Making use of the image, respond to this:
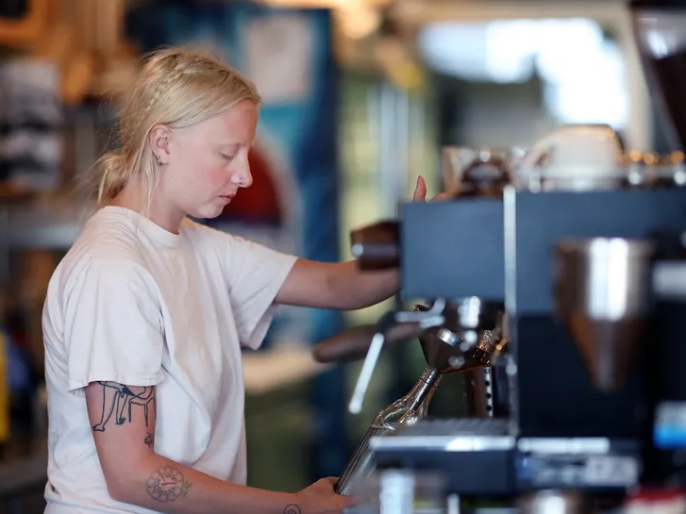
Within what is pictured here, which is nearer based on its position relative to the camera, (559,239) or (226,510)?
(559,239)

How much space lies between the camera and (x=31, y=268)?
29.3 feet

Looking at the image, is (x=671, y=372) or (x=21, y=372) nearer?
(x=671, y=372)

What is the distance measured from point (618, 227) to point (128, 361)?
38.7 inches

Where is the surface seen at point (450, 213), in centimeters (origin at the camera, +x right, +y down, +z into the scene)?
(13, -5, 329)

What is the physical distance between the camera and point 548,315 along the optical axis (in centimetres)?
328

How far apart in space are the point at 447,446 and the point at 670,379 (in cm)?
39

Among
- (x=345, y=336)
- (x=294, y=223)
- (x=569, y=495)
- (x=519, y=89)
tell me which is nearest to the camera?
(x=569, y=495)

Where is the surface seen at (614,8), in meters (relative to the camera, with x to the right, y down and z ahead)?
(1.64, -1.51, 16.04)

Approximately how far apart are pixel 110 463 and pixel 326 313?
22.8 ft

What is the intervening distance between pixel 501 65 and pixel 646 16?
44.8ft

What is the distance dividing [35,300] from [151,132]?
4.01 metres

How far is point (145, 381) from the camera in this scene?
3976 millimetres

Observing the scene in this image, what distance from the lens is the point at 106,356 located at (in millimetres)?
3954

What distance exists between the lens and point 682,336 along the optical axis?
9.64 ft

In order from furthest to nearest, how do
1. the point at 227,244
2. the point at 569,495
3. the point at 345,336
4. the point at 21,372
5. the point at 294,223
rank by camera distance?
the point at 294,223 → the point at 21,372 → the point at 227,244 → the point at 345,336 → the point at 569,495

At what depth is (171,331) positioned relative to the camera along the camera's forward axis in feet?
13.6

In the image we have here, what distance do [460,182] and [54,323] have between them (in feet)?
2.97

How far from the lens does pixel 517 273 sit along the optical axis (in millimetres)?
3265

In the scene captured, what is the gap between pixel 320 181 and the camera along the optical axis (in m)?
10.9

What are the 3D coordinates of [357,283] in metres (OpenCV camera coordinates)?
(0.03, 0.05, 4.81)

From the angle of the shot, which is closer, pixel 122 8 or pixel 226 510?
pixel 226 510

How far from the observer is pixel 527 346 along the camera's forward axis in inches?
129
